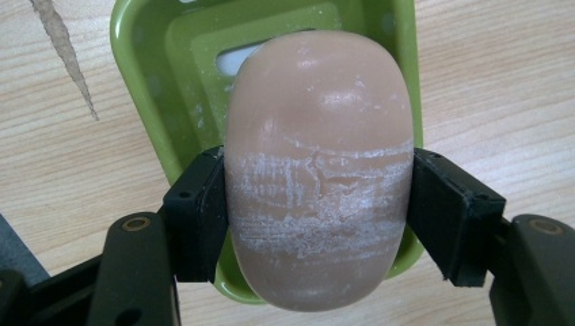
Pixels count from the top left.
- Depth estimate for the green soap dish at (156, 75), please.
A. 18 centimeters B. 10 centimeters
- B.
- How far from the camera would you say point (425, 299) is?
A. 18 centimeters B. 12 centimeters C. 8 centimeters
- A.
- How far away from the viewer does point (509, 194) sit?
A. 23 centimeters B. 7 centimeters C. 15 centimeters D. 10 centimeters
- C.
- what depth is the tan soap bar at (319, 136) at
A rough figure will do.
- 7 centimeters
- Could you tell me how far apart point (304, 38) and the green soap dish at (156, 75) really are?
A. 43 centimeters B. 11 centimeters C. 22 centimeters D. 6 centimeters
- D.
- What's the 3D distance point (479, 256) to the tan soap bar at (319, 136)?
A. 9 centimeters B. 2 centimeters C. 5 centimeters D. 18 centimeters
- C.
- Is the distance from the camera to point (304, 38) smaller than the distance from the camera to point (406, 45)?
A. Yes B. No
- A.
